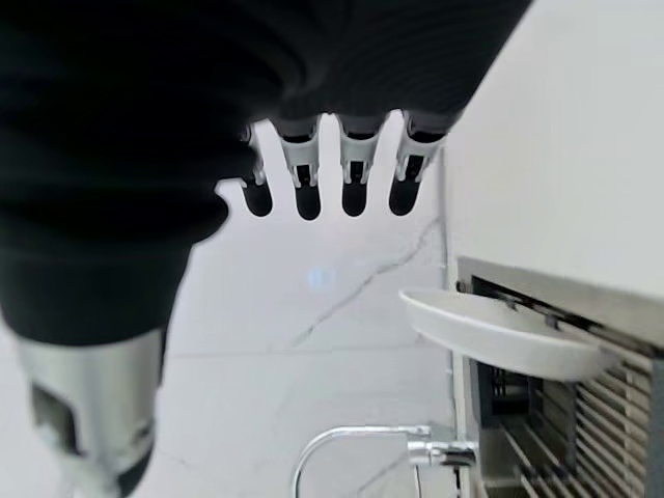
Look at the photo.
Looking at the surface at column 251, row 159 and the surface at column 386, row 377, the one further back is the surface at column 386, row 377.
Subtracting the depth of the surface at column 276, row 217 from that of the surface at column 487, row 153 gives -151 mm.
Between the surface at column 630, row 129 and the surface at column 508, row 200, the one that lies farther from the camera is the surface at column 508, row 200.
